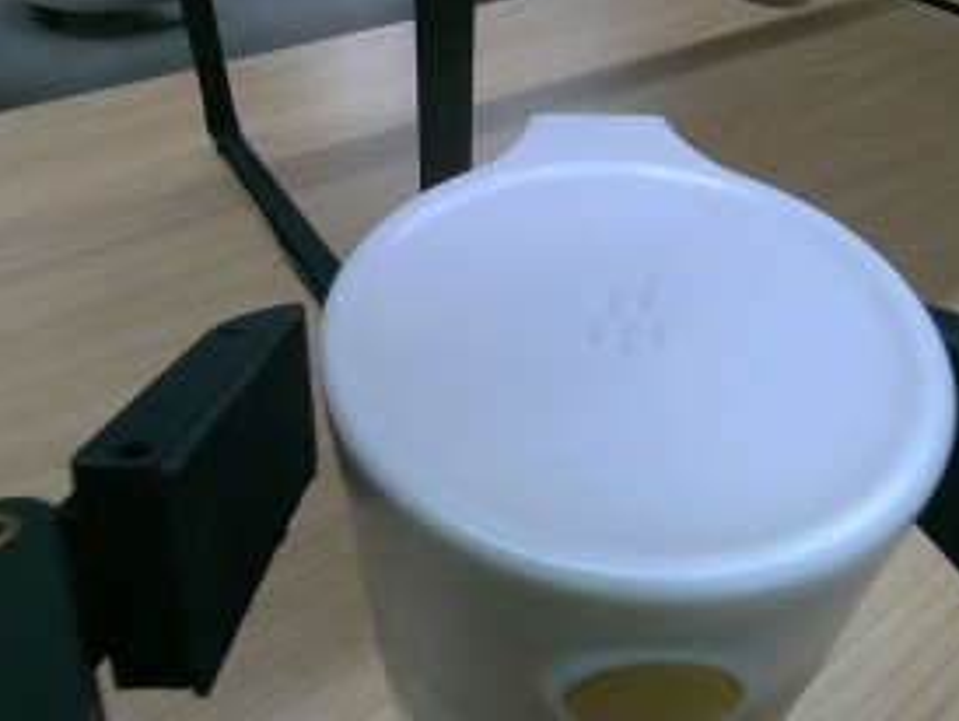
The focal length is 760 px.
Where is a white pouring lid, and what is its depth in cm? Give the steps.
Pixel: (638, 376)
Edge pixels: (383, 228), (899, 531)
Size in pixels = sqrt((899 - 383)^2 + (531 - 228)^2) = 598 px
True size: about 5.6 cm
Depth = focal length * true size / size in pixels = 760 * 5.6 / 598 = 7.1 cm
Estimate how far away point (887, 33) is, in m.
0.52
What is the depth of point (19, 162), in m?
0.38
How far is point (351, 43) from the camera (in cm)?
49.4
